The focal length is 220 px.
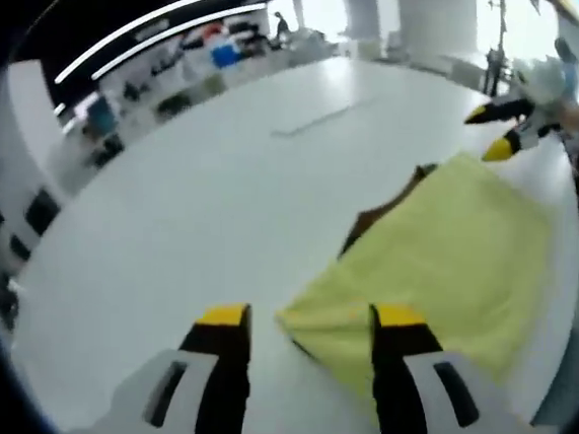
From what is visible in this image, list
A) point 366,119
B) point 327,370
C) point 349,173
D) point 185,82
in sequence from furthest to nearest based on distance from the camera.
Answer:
point 185,82, point 366,119, point 349,173, point 327,370

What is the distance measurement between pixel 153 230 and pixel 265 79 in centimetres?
79.1

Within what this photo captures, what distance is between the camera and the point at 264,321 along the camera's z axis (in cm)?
18.1

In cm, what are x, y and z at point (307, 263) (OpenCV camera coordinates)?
(1.8, 4.6, 21.3)

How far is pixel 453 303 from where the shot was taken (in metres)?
0.143

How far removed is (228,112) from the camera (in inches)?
22.51

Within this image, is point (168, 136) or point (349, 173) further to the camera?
point (168, 136)

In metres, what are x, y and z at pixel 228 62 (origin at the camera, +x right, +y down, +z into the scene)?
(-0.677, -1.606, 1.774)

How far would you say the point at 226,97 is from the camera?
0.700 meters

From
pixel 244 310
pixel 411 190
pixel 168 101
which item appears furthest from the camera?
pixel 168 101

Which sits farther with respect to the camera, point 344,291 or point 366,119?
point 366,119

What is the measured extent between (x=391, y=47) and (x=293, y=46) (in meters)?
1.960

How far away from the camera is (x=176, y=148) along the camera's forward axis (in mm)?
483

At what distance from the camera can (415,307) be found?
0.155m

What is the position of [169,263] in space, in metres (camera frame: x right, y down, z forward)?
(-0.158, 0.060, 0.248)

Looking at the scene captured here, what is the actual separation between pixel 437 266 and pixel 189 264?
0.277 meters

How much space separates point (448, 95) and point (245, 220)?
0.668 metres

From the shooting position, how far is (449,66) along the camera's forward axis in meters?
1.274

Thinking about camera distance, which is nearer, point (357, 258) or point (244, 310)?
point (244, 310)

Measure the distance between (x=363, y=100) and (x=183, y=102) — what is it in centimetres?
443.5

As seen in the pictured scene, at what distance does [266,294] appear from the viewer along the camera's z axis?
199mm

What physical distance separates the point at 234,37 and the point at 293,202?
5.390m

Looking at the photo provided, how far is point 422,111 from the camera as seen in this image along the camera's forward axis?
38.4 centimetres
